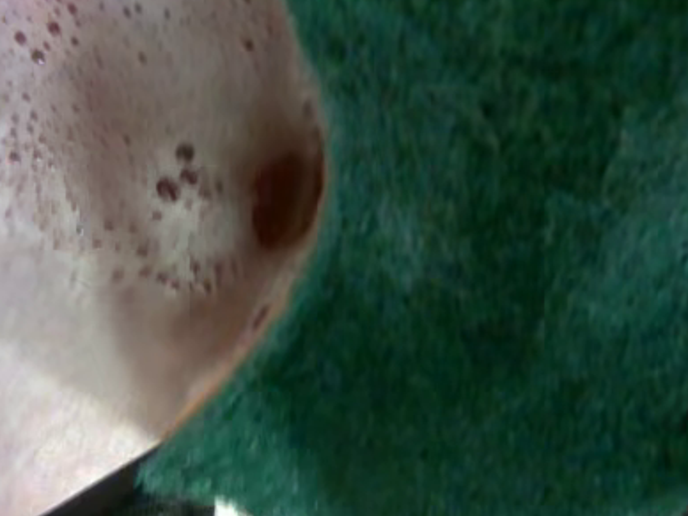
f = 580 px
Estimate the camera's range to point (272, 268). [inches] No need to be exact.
3 in.
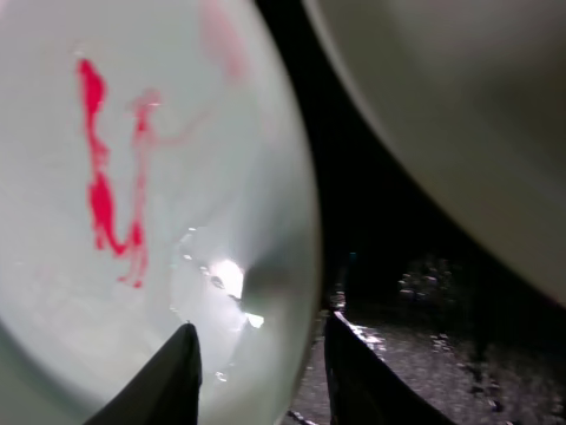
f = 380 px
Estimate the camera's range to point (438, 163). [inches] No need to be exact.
3 in.
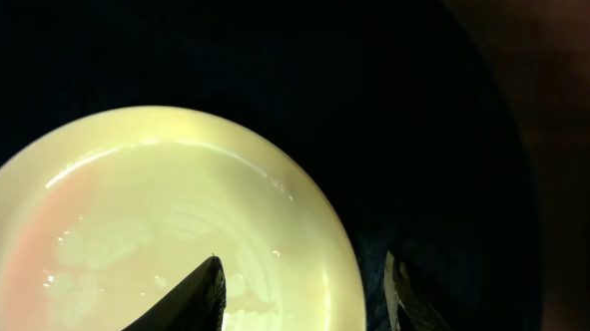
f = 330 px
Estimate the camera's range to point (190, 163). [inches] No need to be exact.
6 in.
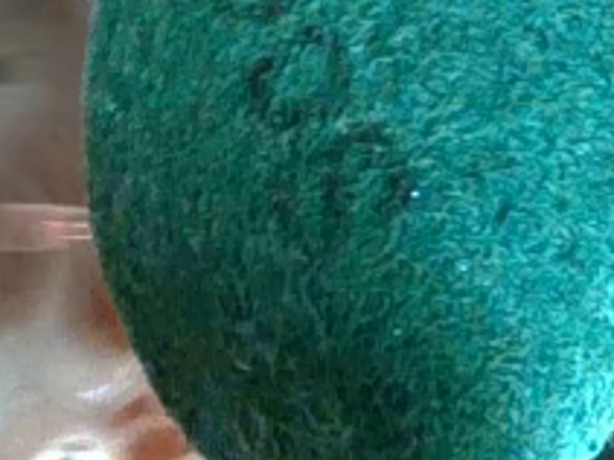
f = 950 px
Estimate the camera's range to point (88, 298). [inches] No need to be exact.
8 in.
